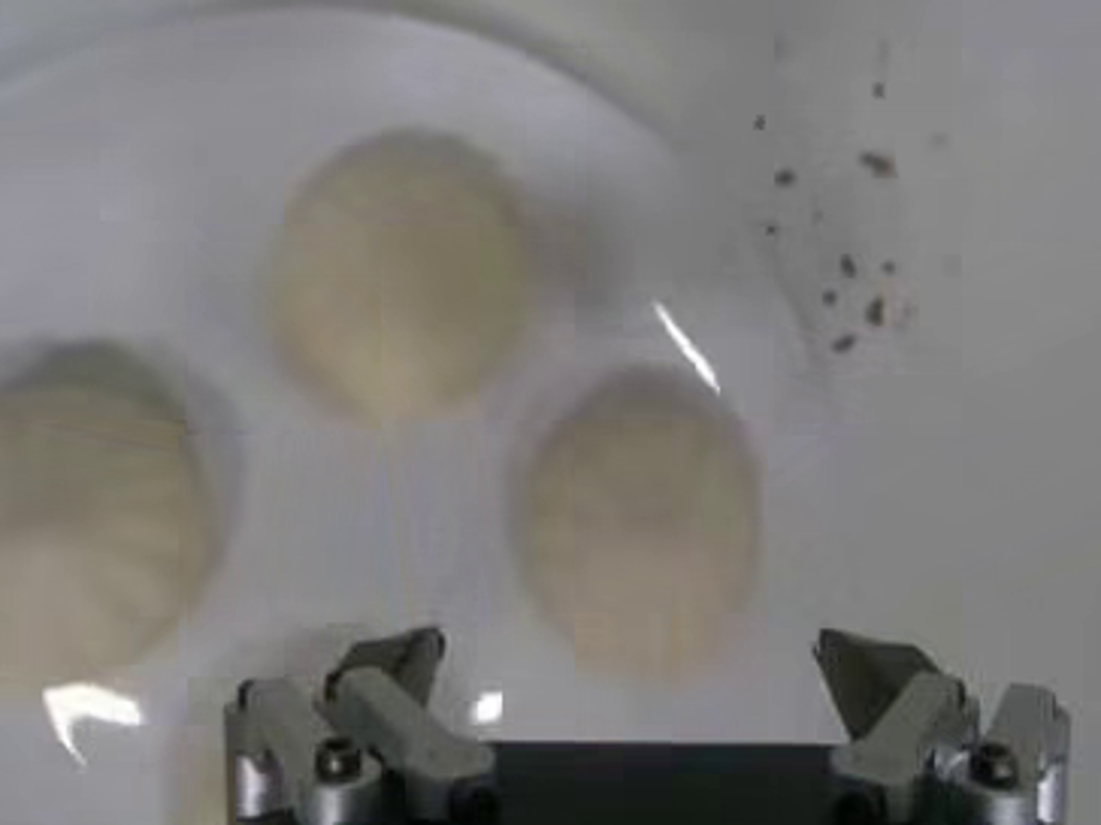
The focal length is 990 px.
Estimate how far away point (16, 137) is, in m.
0.272
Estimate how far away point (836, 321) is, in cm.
36.6
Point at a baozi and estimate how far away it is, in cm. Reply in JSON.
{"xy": [642, 518], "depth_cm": 33.5}
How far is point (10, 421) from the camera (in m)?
0.252
